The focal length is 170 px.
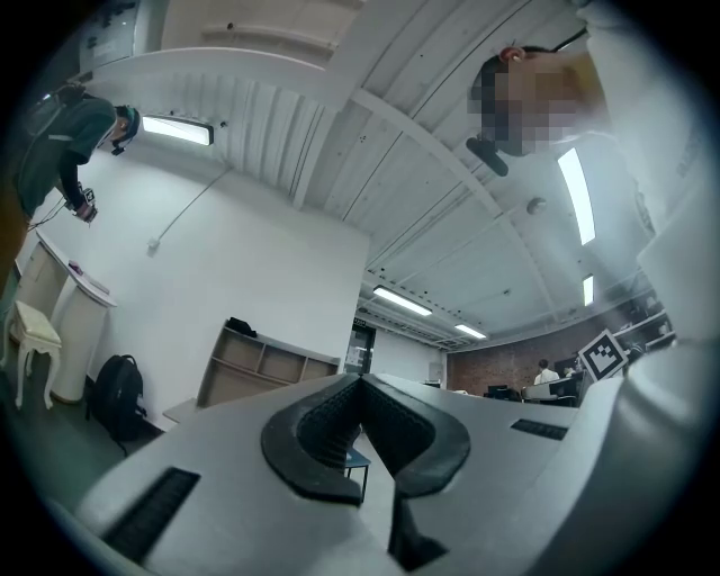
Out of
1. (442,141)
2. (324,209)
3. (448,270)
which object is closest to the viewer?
(442,141)

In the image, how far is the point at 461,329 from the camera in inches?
139.56

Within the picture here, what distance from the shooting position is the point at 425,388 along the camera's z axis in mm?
84

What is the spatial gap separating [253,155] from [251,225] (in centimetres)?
91.2

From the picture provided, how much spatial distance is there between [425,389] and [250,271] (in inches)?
61.85

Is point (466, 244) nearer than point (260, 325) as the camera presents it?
No

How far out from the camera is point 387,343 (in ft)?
16.33

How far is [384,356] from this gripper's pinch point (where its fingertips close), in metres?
5.08

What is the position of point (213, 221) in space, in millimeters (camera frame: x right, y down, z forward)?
(-1411, -651, 1253)

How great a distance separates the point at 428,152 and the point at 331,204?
3.974ft

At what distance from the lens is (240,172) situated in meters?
1.58

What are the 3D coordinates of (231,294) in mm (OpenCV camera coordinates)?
(-1028, 41, 1155)

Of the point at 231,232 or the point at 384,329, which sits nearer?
the point at 231,232

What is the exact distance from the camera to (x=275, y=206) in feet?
5.46

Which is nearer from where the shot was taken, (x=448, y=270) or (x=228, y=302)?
(x=228, y=302)

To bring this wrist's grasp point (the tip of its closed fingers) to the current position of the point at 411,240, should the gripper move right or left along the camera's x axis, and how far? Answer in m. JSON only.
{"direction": "right", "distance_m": 0.674}

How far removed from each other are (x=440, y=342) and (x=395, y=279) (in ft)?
12.19

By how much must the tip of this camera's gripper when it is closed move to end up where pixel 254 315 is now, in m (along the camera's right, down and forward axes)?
(-0.838, 0.155, 1.085)

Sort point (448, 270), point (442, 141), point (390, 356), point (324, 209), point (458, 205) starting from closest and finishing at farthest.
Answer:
point (442, 141)
point (458, 205)
point (324, 209)
point (448, 270)
point (390, 356)

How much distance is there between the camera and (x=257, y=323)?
1.18 meters

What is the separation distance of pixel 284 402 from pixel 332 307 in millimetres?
1516

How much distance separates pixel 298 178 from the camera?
168.1 centimetres

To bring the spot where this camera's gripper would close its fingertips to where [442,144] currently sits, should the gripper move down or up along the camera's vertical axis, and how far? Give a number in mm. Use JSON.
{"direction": "up", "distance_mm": 1200}

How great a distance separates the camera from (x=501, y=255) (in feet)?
6.62

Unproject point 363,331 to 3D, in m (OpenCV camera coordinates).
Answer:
(0.094, 1.267, 4.961)

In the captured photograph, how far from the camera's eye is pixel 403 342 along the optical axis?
5.23 metres

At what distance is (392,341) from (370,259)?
3.28 metres
